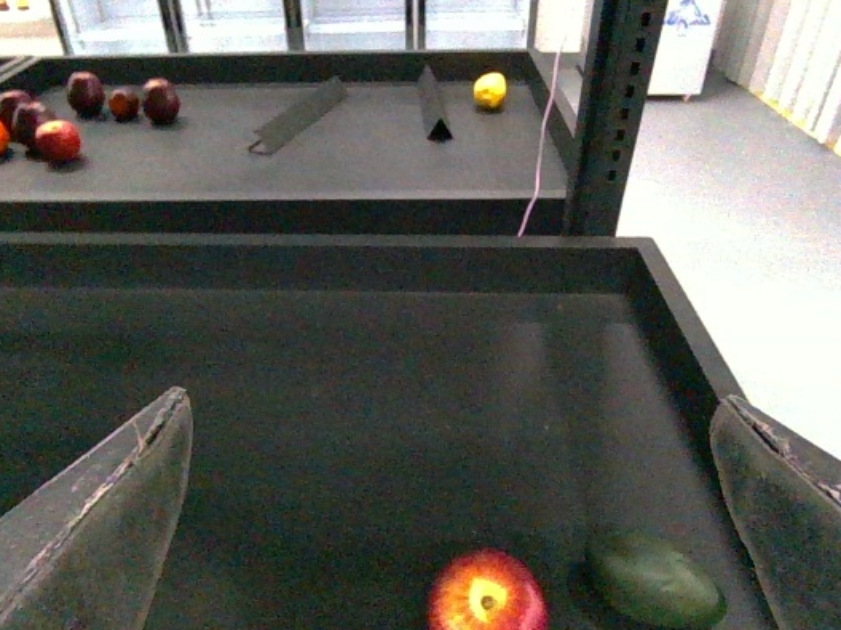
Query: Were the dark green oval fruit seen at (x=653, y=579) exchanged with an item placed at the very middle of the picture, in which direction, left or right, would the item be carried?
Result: Right.
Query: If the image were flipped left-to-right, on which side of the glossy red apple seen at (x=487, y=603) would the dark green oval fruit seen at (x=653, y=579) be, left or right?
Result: Left.
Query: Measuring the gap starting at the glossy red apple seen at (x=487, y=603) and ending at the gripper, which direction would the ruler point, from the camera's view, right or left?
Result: Left.
